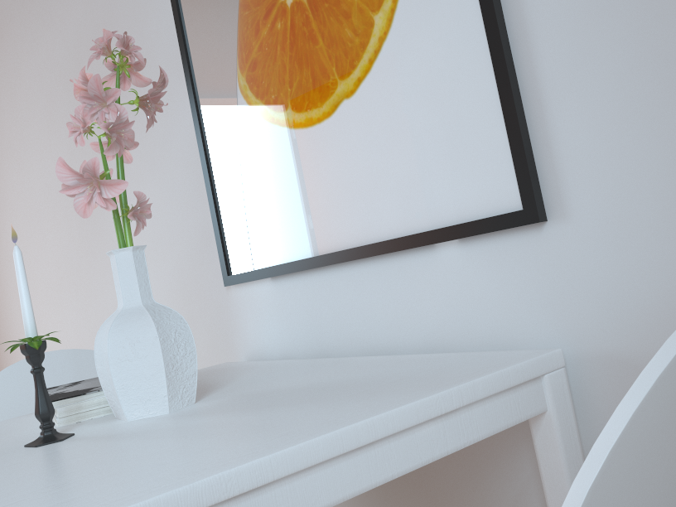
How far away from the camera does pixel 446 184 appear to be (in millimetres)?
1082

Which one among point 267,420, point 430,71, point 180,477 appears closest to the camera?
point 180,477

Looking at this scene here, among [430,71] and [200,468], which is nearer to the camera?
[200,468]

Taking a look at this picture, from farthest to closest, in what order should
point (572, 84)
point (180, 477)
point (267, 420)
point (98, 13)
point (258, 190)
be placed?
1. point (98, 13)
2. point (258, 190)
3. point (572, 84)
4. point (267, 420)
5. point (180, 477)

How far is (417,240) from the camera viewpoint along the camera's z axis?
113 centimetres

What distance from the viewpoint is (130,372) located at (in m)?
0.99

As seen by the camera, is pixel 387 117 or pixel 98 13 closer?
pixel 387 117

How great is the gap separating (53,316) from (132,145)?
1665mm

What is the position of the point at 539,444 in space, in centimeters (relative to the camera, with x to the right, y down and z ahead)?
(25, 24, 95)

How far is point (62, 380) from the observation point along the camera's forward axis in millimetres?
1463

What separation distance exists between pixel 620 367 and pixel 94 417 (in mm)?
741

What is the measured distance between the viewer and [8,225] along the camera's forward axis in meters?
2.76

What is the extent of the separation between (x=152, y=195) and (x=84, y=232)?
0.49 metres

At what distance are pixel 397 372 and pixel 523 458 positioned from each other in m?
0.23

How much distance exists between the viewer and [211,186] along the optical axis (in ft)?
5.14

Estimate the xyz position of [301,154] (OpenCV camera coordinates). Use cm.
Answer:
(-7, -18, 132)

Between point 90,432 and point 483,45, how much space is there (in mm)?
742

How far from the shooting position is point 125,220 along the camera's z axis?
41.6 inches

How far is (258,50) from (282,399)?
28.5 inches

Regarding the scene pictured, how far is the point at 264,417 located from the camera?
2.79ft

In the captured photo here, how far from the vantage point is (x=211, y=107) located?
5.02 feet

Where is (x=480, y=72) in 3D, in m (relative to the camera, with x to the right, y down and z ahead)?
(0.19, -0.25, 1.01)

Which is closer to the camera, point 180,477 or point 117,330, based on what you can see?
point 180,477
